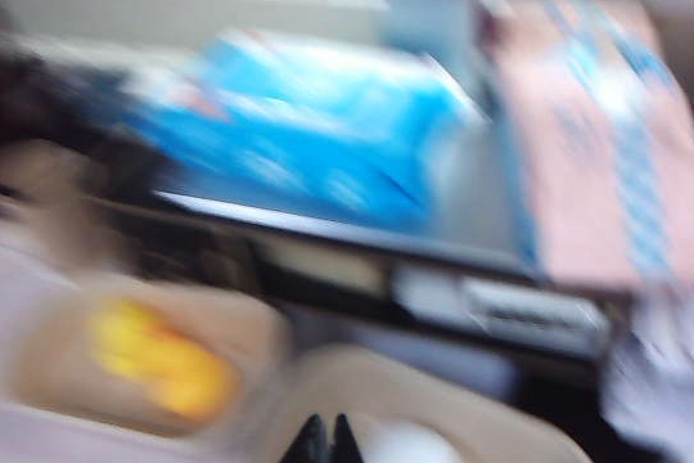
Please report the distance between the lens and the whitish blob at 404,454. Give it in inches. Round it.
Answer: Around 15 in.
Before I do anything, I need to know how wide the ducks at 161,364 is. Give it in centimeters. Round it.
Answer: Around 5 cm.
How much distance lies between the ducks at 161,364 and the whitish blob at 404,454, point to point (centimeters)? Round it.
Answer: Around 17 cm.
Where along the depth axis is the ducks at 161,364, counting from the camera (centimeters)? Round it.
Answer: Around 39 cm.
